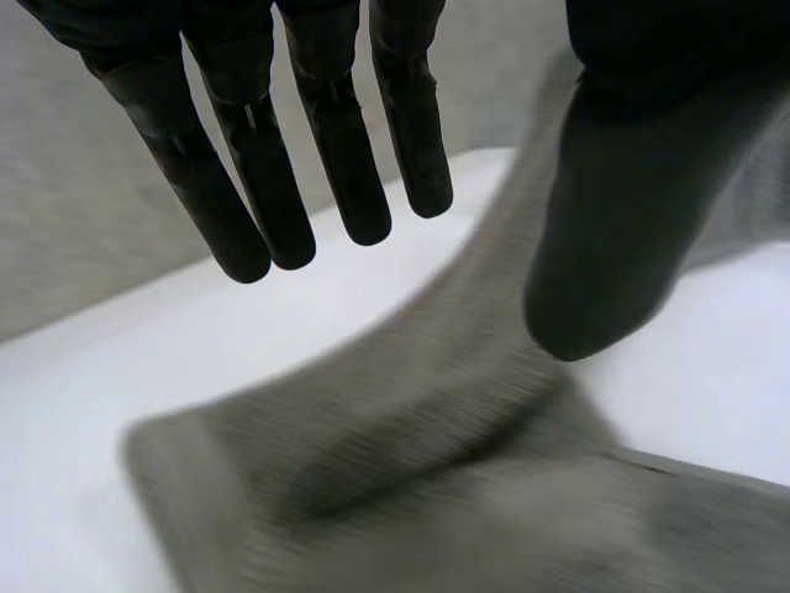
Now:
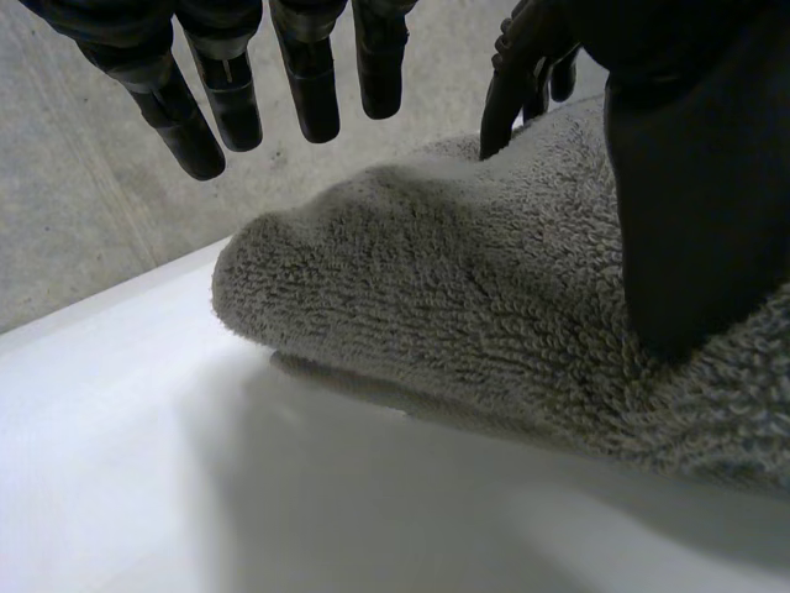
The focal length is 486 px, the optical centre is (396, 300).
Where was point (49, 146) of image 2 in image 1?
[86, 165]
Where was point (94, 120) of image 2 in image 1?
[125, 143]
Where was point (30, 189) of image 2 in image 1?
[66, 203]
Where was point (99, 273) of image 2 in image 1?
[120, 278]
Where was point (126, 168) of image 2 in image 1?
[150, 186]
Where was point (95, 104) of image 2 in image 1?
[127, 129]
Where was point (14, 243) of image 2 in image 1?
[49, 250]
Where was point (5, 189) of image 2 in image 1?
[45, 202]
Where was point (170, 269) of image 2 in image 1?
[187, 279]
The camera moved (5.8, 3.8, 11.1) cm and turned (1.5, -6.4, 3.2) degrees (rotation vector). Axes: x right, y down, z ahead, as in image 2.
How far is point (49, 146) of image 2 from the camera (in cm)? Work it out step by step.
Match in image 1: (86, 165)
Lens distortion: small
Without the rotation = (86, 165) rotated by (-1.5, 6.4, -3.2) degrees = (153, 201)
Disparity in x = 153 - 49 = 104 px
Pixels from centre = 153 - 396 = -243 px
Depth = (focal length * move right - pixels from centre * move ahead) / disparity = (486 * 5.8 - (-243) * 11.1) / 104 = (2818.8 - (-2697.3)) / 104 = 5516.1 / 104 = 53.0 cm
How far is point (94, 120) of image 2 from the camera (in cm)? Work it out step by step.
Match in image 1: (125, 143)
Lens distortion: small
Without the rotation = (125, 143) rotated by (-1.5, 6.4, -3.2) degrees = (187, 178)
Disparity in x = 187 - 94 = 93 px
Pixels from centre = 187 - 396 = -209 px
Depth = (focal length * move right - pixels from centre * move ahead) / disparity = (486 * 5.8 - (-209) * 11.1) / 93 = (2818.8 - (-2319.9)) / 93 = 5138.7 / 93 = 55.3 cm
